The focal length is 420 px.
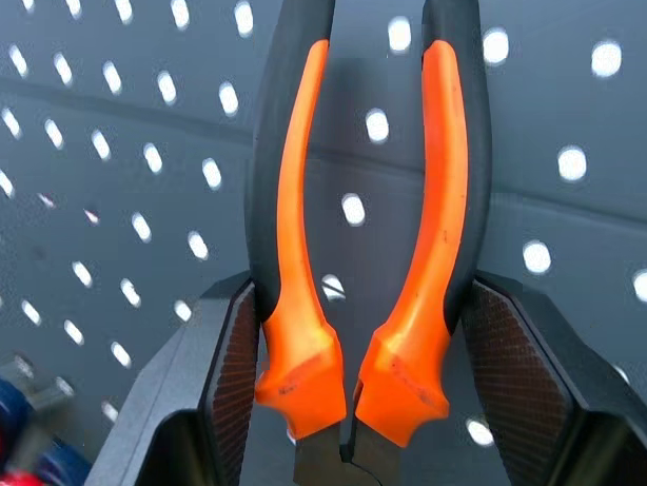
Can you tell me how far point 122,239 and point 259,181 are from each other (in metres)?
0.09

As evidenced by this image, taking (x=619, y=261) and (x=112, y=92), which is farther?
(x=112, y=92)

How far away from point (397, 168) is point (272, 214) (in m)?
0.05

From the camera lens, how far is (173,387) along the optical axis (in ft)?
0.20

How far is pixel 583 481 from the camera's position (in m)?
0.06

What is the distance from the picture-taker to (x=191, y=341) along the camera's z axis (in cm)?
6.9

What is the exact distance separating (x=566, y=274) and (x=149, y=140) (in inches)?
5.13

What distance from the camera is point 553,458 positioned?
0.06 metres

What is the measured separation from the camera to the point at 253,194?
82mm

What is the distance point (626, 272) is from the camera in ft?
0.33

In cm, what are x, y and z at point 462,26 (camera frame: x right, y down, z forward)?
(2.8, -4.4, 8.4)

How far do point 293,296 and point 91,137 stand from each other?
11.1 cm

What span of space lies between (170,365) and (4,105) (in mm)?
157

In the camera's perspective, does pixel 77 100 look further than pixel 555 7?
Yes

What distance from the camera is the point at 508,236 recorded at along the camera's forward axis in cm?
10.8

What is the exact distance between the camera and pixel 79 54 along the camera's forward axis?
0.14 meters

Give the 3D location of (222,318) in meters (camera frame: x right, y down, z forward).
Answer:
(-0.018, 0.013, 0.073)

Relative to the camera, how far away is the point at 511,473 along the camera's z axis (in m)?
0.07

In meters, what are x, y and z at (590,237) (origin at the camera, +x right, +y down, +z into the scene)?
(0.065, -0.001, 0.101)

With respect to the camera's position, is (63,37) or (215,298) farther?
(63,37)

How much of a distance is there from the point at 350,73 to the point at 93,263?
11.4 cm

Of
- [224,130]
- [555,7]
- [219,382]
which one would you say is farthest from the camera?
[224,130]

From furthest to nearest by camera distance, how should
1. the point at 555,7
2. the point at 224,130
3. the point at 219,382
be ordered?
the point at 224,130 > the point at 555,7 > the point at 219,382
